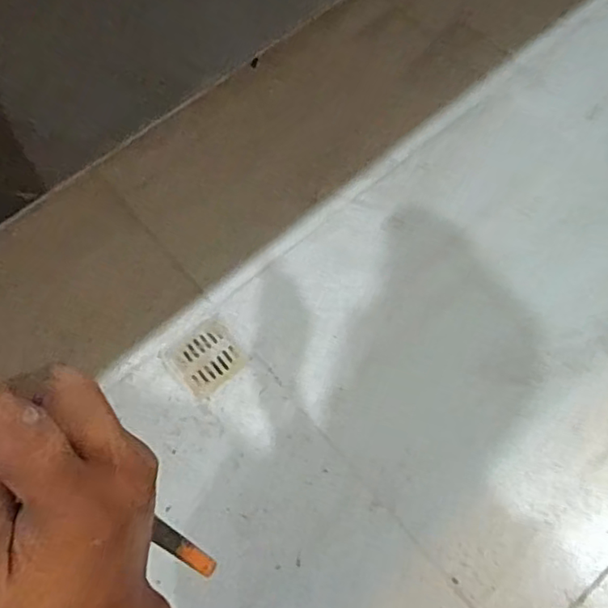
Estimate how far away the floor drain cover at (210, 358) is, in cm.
80.5
